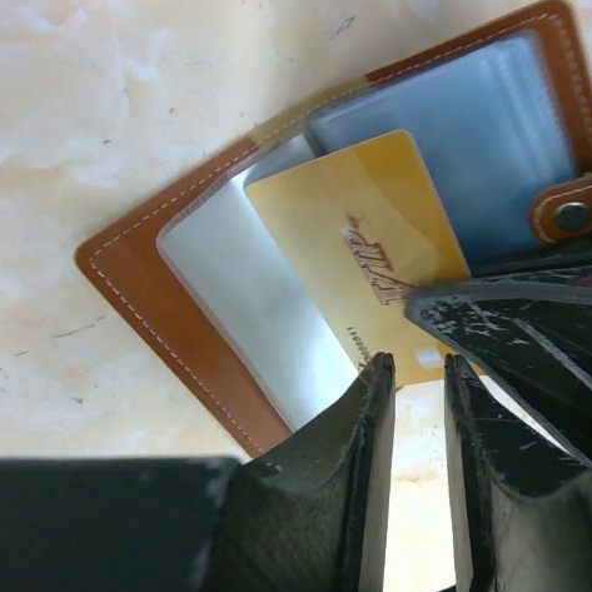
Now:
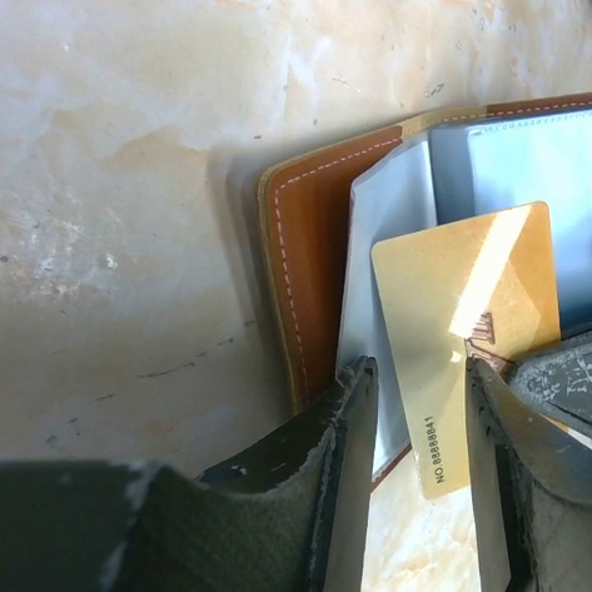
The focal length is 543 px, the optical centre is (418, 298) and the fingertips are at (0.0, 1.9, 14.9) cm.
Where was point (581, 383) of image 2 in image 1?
[481, 327]
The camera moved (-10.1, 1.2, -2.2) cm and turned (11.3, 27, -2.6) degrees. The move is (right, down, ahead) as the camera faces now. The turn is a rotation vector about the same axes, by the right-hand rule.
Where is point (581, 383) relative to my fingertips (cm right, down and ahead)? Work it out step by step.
Same point in image 1: (481, 327)
Lens distortion: small
With the camera's turn undone = (481, 327) rotated by (-11.3, -27, 2.6) degrees = (209, 441)
Parallax in x = 209 - 581 = -372 px
Pixels from centre = 209 - 418 = -209 px
Depth = (focal length · move right - pixels from centre · move ahead) / parallax = (543 · (-10.1) - (-209) · (-2.2)) / (-372) = (-5484.3 - 459.8) / (-372) = -5944.1 / (-372) = 16.0 cm
Right of the camera = (x - centre x) · depth / focal length = (581 - 418) · 16.0 / 543 = 4.8 cm
Down from the camera = (y - centre y) · depth / focal length = (383 - 298) · 16.0 / 543 = 2.5 cm
From the fingertips = (right, down, depth) - fingertips = (4.8, 2.5, 16.0) - (0.0, 1.9, 14.9) = (4.8, 0.6, 1.1) cm
If I closed now, would that point be between the fingertips? maybe
